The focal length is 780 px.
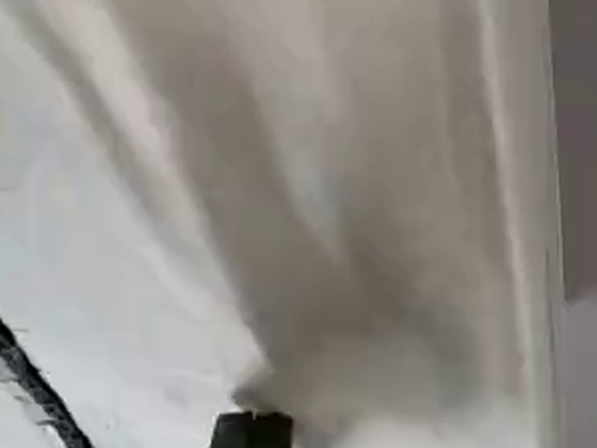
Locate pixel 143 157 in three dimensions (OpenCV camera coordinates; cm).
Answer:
(-2.6, -1.1, 12.9)

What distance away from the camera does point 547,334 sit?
0.474 feet

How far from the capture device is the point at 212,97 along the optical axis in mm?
119

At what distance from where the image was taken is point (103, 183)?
0.135 meters

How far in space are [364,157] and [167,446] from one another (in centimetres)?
10.3

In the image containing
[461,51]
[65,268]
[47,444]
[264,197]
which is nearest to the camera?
[461,51]

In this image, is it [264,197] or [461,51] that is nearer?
[461,51]

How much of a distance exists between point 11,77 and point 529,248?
8.9 cm

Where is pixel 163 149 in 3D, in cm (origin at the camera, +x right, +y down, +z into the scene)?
(-2.2, -1.2, 12.7)

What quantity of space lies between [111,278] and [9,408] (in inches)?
2.72

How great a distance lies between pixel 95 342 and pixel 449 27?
104mm

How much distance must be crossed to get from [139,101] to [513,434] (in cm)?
10.3

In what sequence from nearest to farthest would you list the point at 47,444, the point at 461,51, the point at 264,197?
the point at 461,51, the point at 264,197, the point at 47,444

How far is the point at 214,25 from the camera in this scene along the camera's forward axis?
111mm

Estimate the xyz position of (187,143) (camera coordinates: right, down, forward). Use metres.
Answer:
(-0.018, -0.013, 0.125)

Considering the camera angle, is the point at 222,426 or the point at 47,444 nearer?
the point at 222,426

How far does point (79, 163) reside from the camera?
13.3 cm

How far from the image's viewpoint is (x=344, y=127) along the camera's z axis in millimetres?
120

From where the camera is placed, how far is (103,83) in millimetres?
120

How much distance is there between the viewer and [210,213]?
13.5cm

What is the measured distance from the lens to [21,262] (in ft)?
0.507

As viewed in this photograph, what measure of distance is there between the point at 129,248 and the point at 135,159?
0.073ft

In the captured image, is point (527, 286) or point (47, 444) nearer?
point (527, 286)
